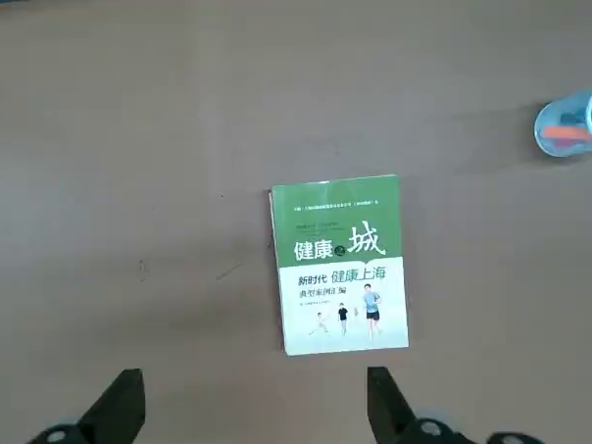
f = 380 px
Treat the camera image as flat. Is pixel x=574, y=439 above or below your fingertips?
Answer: Pixel x=574, y=439 appears below the fingertips in the camera image.
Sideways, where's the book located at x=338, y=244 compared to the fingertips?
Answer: For the book located at x=338, y=244: 0.088 m to the right.
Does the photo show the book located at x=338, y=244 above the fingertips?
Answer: Yes.
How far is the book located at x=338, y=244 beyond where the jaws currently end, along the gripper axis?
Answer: 0.370 m along the approach axis.
